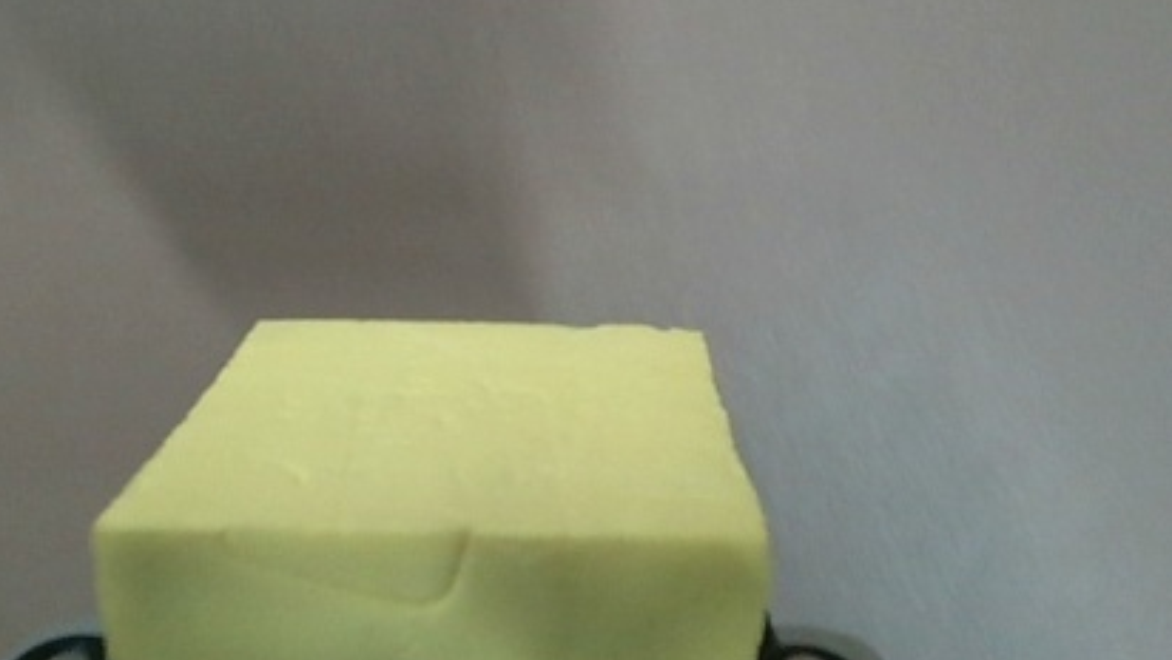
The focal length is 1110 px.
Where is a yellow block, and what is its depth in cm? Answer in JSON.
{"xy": [436, 573], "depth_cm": 10.3}
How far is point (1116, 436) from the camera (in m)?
0.24
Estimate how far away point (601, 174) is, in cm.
23.5
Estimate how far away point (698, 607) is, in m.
0.10
